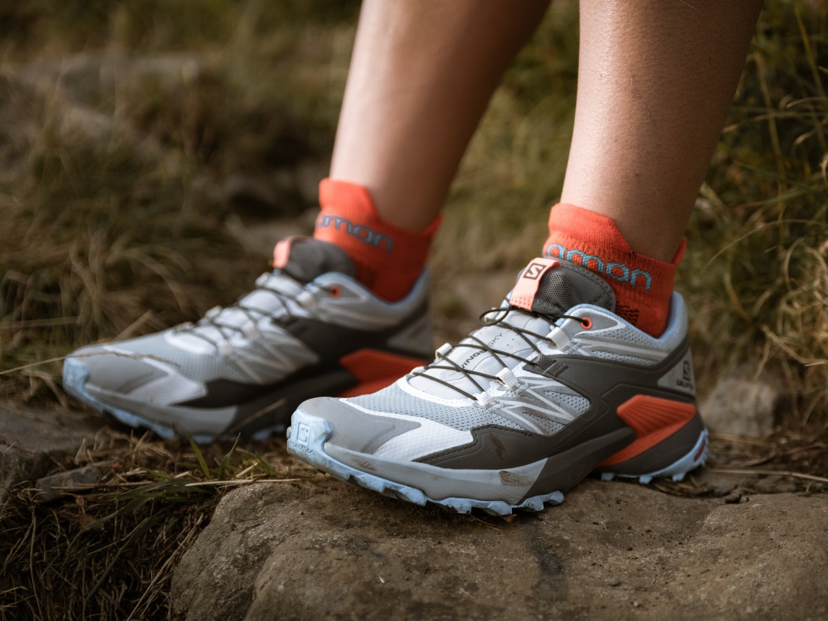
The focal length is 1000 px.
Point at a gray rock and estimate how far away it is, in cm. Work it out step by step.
Pixel: (742, 404)
Endpoints: (702, 417), (782, 390)
Size in pixels = √((782 - 702)² + (417 - 390)²) = 84 px
Physical size ≈ 6.5 cm
Distance from the camera = focal length · physical size / size in pixels = 1000 · 6.5 / 84 = 77.4 cm
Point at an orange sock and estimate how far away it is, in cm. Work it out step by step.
Pixel: (614, 264)
Endpoints: (551, 210), (669, 312)
Size in pixels = √((669 - 551)² + (312 - 210)²) = 156 px
Physical size ≈ 9.6 cm
Distance from the camera = focal length · physical size / size in pixels = 1000 · 9.6 / 156 = 61.5 cm
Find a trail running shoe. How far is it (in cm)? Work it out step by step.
Pixel: (519, 404)
Endpoints: (294, 454), (691, 364)
Size in pixels = √((691 - 294)² + (454 - 364)²) = 407 px
Physical size ≈ 24.6 cm
Distance from the camera = focal length · physical size / size in pixels = 1000 · 24.6 / 407 = 60.4 cm
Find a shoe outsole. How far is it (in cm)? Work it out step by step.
Pixel: (320, 429)
Endpoints: (287, 448), (698, 465)
Size in pixels = √((698 - 287)² + (465 - 448)²) = 411 px
Physical size ≈ 23.3 cm
Distance from the camera = focal length · physical size / size in pixels = 1000 · 23.3 / 411 = 56.7 cm
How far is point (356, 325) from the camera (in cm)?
73.8
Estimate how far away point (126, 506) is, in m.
0.592
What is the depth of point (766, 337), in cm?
79.1
